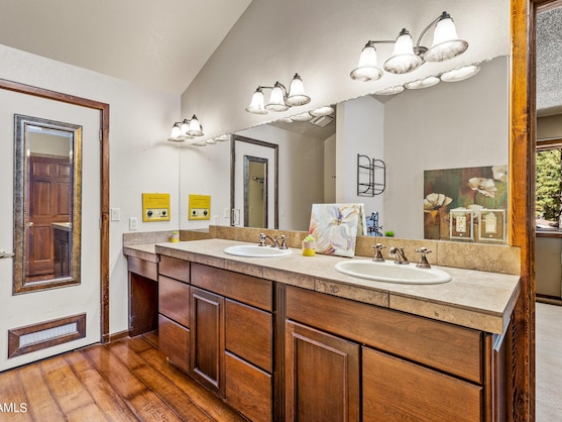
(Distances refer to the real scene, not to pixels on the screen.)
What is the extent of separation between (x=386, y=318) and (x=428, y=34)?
1.42m

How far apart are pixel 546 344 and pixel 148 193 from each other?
375 cm

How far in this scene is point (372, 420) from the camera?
45.7 inches

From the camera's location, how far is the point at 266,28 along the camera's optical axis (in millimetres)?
2424

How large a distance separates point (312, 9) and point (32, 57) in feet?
6.84

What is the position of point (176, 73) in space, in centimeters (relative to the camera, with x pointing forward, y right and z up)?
(292, -101, 132)

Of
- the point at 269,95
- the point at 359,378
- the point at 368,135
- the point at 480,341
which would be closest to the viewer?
the point at 480,341

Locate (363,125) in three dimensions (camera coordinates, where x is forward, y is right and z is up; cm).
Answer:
(192, 51, 53)

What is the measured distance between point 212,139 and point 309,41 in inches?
50.0

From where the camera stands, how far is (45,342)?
2.33m

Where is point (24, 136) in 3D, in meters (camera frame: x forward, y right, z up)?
(2.21, -1.89, 0.55)

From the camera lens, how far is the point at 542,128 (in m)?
3.85

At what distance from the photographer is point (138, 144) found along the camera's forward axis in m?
2.87

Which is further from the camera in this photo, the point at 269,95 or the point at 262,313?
the point at 269,95

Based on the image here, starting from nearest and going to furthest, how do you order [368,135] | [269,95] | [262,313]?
[262,313] → [368,135] → [269,95]

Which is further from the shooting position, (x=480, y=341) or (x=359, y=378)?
(x=359, y=378)

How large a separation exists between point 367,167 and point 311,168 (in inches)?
17.5

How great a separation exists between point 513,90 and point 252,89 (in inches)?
69.6

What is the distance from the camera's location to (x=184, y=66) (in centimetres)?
289

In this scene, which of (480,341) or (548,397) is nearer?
(480,341)

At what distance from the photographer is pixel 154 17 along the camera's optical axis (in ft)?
7.85

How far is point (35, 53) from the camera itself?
224cm

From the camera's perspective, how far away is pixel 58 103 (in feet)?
7.80
